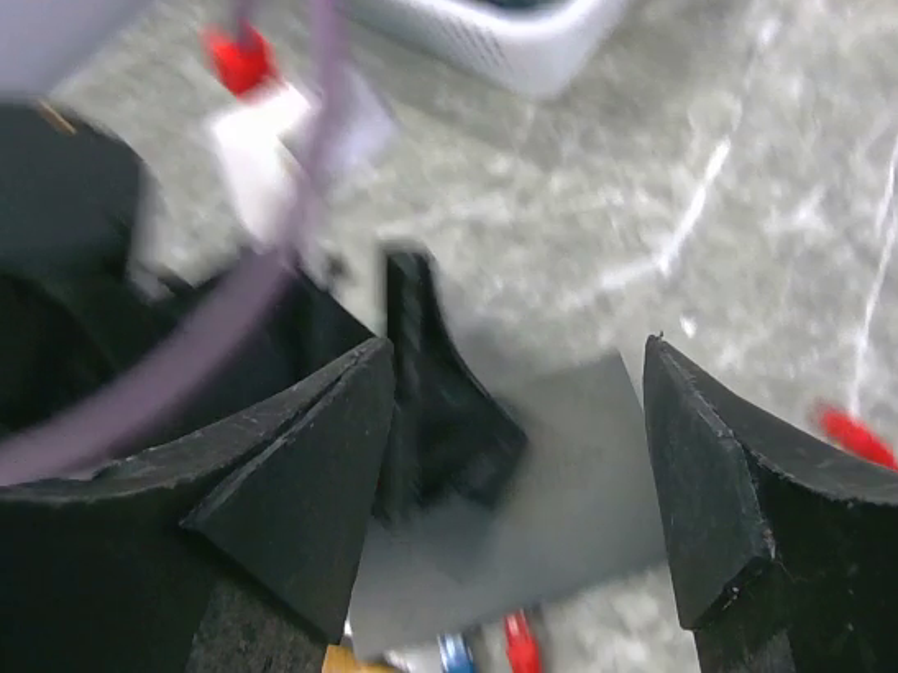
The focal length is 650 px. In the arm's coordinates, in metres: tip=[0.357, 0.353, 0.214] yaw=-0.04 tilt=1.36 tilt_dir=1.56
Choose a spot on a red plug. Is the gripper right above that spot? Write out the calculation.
Red plug: at (522, 640)
Spot straight below the gripper: (579, 484)
Gap right in the picture ~ -0.027 m
Gap up in the picture ~ -0.065 m
Picture right, in the arm's axes = (cos(yaw), sin(yaw)) = (cos(-0.04), sin(-0.04)) = (0.999, -0.040)
Picture up, in the arm's axes = (-sin(yaw), cos(yaw)) = (0.040, 0.999)
Move = gap right * picture right + gap up * picture up = -0.027 * (0.999, -0.040) + (-0.065) * (0.040, 0.999) = (-0.030, -0.064) m
Target = tip + move = (0.357, 0.353) + (-0.030, -0.064) = (0.327, 0.289) m
Distance to move = sqrt((-0.030)**2 + (-0.064)**2) = 0.071 m
Lined up (within 0.02 m)? 0.071 >= 0.02, so no
